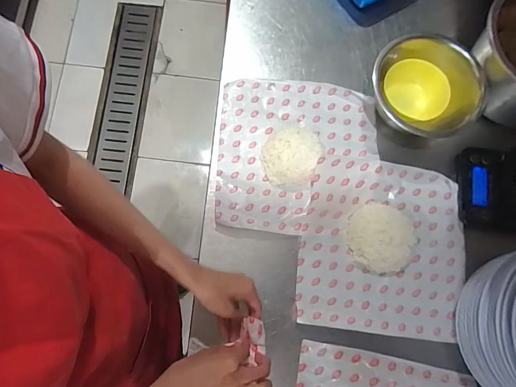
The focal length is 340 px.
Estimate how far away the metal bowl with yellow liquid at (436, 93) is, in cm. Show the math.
Edge pixels: (372, 86), (485, 86)
Real span ≈ 17.5 cm
Apparent span = 485 − 372 = 113 px
Distance = focal length × real span / apparent span = 340 × 17.5 / 113 = 52.7 cm
